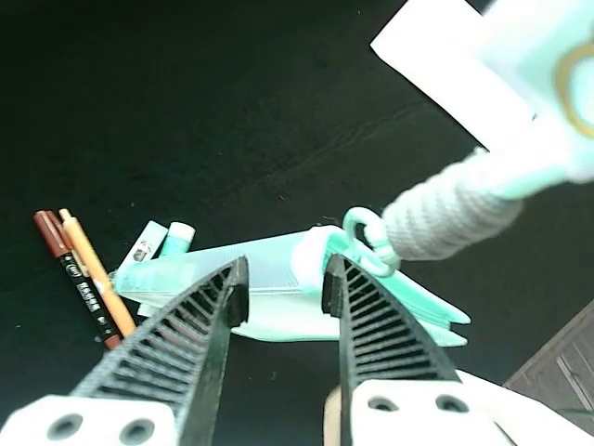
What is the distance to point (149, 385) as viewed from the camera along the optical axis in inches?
3.38

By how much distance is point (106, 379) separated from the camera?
84 millimetres

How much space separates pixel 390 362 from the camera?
0.299 feet

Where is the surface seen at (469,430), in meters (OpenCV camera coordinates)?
(0.029, 0.036, 0.072)

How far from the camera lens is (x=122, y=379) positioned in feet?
0.283

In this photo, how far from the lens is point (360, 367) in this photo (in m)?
0.091

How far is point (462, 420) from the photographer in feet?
0.241

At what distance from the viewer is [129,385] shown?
85 millimetres

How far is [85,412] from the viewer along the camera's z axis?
0.238 feet

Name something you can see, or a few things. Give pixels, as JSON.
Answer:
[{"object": "brown pen", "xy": [66, 264]}, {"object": "small teal-capped stick", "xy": [168, 241]}, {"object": "orange pen", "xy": [101, 277]}]
